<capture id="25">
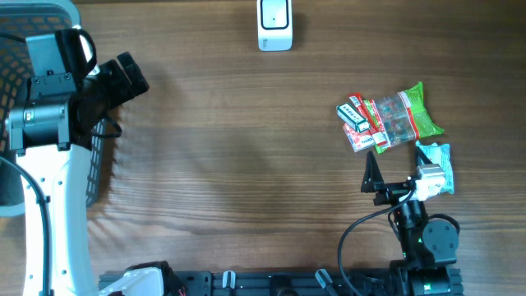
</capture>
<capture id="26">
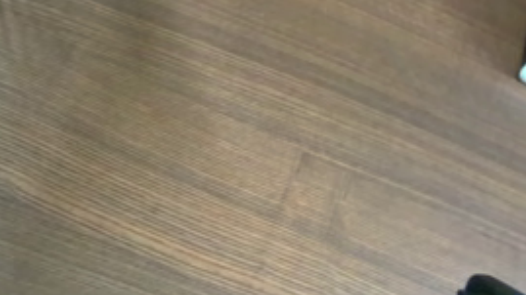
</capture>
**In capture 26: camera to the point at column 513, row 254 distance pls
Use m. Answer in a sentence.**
The point at column 513, row 254 lies at roughly 0.477 metres from the camera.

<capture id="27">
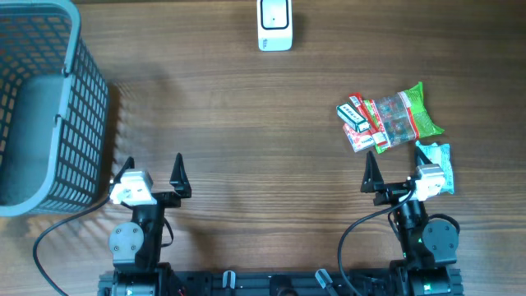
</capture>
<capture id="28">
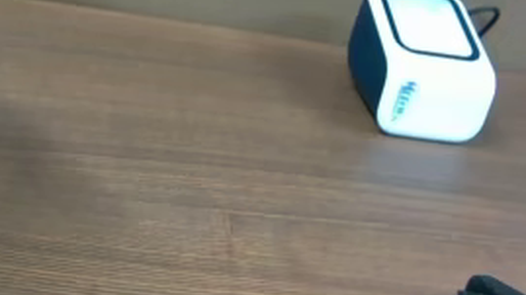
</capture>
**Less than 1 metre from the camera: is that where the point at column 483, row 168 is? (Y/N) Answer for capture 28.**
Y

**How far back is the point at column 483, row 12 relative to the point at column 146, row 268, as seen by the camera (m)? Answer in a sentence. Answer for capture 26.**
Along the depth axis, the point at column 483, row 12 lies beyond the point at column 146, row 268 by 0.117 metres.

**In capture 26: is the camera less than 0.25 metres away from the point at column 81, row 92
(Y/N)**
N

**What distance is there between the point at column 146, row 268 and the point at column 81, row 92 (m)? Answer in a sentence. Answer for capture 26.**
As the crow flies, the point at column 146, row 268 to the point at column 81, row 92 is 0.113 metres.

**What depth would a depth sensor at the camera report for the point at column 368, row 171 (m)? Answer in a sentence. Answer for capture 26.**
The point at column 368, row 171 is at a depth of 0.445 metres.

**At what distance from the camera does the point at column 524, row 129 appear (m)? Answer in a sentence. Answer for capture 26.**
From the lens, the point at column 524, row 129 is about 0.496 metres away.

